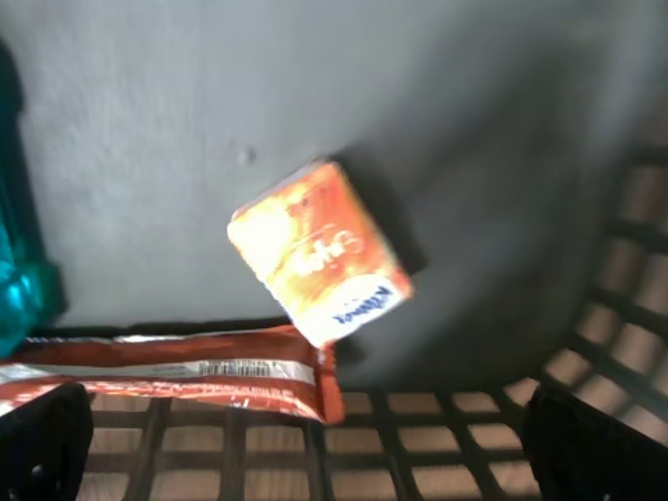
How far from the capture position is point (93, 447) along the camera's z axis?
0.183 meters

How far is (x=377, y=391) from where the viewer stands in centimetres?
23.8

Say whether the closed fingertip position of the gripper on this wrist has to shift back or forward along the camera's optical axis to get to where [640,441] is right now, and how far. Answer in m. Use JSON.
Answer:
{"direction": "back", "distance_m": 0.023}

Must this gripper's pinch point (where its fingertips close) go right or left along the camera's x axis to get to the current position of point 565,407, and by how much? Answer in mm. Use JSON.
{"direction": "right", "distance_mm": 50}

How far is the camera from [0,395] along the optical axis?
0.581ft

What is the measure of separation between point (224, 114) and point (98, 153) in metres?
0.058

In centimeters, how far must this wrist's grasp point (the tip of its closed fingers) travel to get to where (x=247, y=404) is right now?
11.0

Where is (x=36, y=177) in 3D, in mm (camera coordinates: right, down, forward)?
(-130, -32, 188)

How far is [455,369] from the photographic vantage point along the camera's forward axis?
0.837ft

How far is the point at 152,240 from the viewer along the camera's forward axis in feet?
0.675

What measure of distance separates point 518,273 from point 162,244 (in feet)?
0.595

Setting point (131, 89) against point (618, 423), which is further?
point (131, 89)

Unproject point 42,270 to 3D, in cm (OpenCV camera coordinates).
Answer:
(-13.5, 0.9, 20.0)

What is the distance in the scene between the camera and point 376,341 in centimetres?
24.2

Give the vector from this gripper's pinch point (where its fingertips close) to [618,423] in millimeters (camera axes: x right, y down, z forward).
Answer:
(55, -5, -17)

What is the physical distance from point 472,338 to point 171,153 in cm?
18.2

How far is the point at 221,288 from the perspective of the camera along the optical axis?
21.9cm

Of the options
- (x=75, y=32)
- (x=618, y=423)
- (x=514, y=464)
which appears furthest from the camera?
(x=514, y=464)

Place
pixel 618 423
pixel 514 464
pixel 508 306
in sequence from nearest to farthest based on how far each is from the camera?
1. pixel 618 423
2. pixel 514 464
3. pixel 508 306

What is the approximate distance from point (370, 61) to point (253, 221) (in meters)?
0.085

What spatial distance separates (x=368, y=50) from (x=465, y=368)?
17.3 cm

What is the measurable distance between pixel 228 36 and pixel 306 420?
0.174 meters

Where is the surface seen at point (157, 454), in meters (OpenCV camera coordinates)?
(-0.074, 0.086, 0.185)

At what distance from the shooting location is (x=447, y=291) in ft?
0.788

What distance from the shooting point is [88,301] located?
210 millimetres

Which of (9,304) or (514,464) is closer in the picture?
(9,304)

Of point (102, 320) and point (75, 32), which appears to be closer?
point (75, 32)
